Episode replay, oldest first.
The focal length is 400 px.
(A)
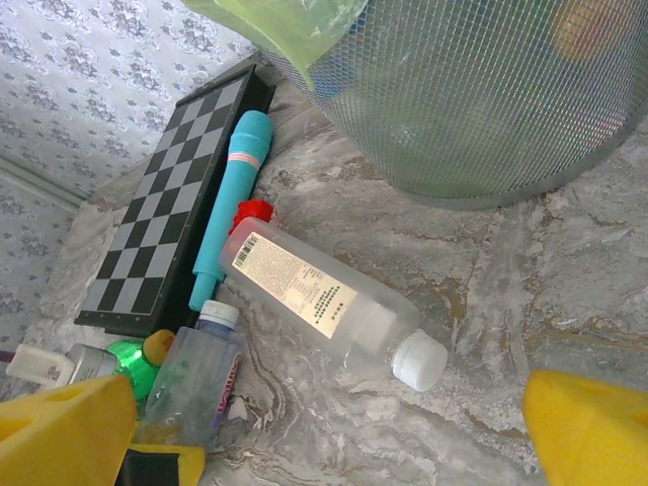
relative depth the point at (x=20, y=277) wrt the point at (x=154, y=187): 7.5in
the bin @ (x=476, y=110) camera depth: 7.7in
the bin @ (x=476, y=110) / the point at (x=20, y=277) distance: 32.4in
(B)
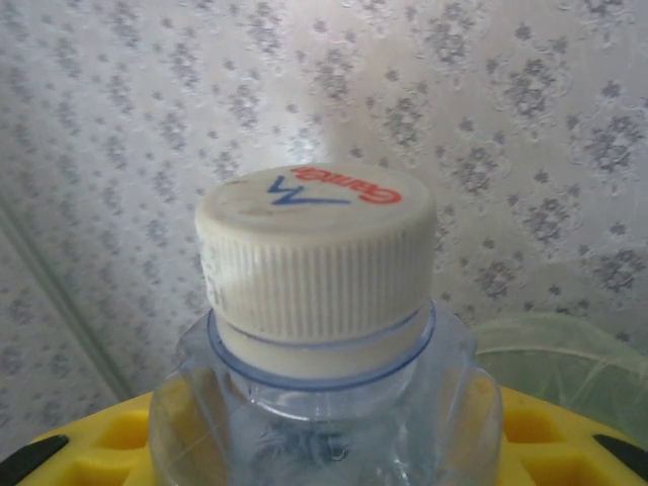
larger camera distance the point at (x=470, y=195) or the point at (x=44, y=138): the point at (x=44, y=138)
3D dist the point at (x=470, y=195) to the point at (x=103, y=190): 21.0in
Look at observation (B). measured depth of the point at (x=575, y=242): 15.4in
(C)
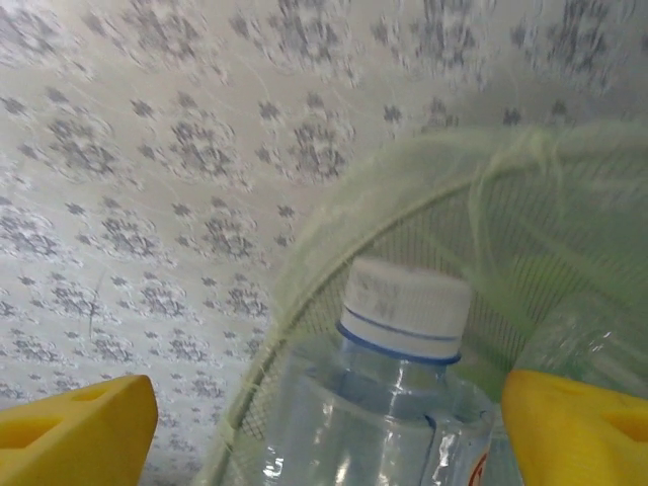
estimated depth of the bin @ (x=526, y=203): 7.1in
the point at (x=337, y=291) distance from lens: 9.1in
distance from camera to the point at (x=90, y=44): 9.6in
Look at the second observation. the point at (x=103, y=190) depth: 23.9in
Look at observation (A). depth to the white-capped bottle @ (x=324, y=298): 9.9in
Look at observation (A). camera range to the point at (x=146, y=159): 27.8in
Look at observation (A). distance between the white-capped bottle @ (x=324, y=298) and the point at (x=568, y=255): 5.9in
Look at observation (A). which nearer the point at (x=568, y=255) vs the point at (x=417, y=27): the point at (x=417, y=27)
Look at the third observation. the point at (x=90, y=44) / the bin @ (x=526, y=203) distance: 10.6in
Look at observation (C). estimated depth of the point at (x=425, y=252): 8.6in
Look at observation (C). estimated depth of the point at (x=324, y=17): 9.4in
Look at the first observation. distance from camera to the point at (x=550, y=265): 9.4in
